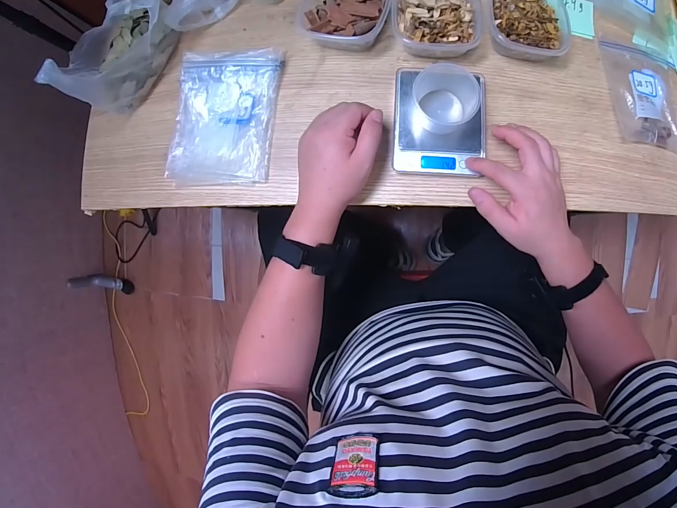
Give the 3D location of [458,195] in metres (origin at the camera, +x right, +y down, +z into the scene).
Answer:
(0.140, -0.069, 0.398)

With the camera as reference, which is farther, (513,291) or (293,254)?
(513,291)

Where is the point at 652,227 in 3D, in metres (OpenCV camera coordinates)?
(1.135, -0.080, 0.920)

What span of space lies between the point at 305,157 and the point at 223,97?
0.165 metres

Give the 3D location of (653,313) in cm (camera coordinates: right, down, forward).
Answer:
(119.8, 26.3, 95.8)

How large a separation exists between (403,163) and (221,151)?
23.5 cm

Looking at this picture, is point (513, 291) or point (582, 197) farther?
point (513, 291)

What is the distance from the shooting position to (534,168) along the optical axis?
1.058 feet

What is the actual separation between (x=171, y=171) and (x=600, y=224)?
1259 mm

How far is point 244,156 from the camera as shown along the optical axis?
1.401ft

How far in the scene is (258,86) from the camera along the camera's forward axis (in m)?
0.416

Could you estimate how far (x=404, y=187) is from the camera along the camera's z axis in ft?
1.338

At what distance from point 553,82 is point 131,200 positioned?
24.97 inches

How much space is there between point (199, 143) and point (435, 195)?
0.319m

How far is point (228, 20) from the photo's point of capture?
43.3 centimetres

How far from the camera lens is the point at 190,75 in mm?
420

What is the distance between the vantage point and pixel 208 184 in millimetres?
447

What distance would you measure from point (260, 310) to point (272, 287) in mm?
28

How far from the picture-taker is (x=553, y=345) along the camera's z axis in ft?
1.637

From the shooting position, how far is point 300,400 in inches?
15.24
